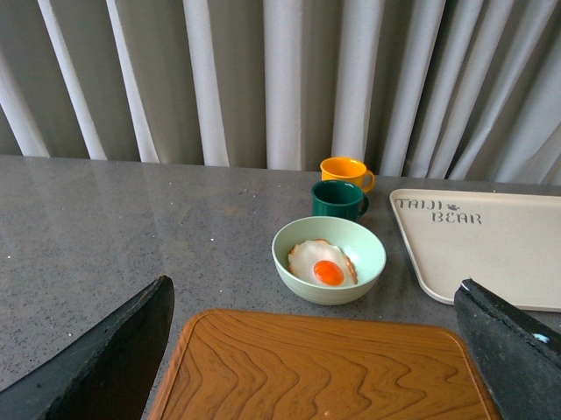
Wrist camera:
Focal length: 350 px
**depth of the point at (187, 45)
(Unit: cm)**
62.5 cm

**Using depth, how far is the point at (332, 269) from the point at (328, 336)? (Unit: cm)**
8.6 cm

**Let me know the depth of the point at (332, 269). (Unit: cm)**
41.9 cm

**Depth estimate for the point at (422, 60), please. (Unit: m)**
0.565 m

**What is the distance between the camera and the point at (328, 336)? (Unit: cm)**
35.9 cm

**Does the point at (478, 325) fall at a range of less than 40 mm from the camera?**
no

